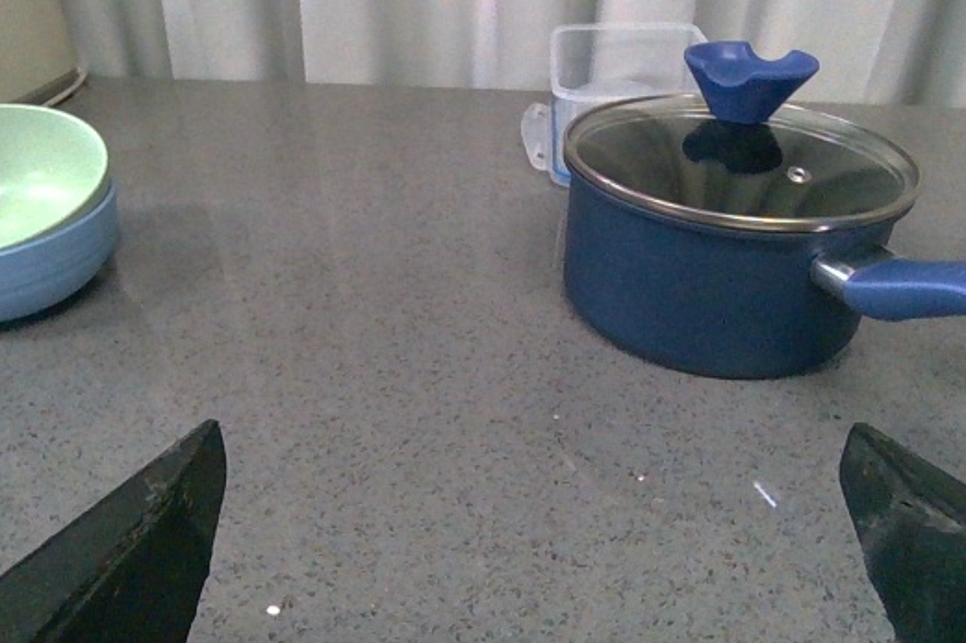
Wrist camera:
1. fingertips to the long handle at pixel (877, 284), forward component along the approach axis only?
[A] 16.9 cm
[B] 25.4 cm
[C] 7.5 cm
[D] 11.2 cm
[A] 16.9 cm
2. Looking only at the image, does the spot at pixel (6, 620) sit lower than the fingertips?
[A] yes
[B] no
[A] yes
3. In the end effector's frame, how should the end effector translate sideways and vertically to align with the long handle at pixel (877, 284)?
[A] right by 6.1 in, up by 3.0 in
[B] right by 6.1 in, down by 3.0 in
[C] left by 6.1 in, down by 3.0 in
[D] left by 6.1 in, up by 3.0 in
[B] right by 6.1 in, down by 3.0 in
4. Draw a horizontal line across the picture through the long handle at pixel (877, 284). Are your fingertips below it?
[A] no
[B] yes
[B] yes
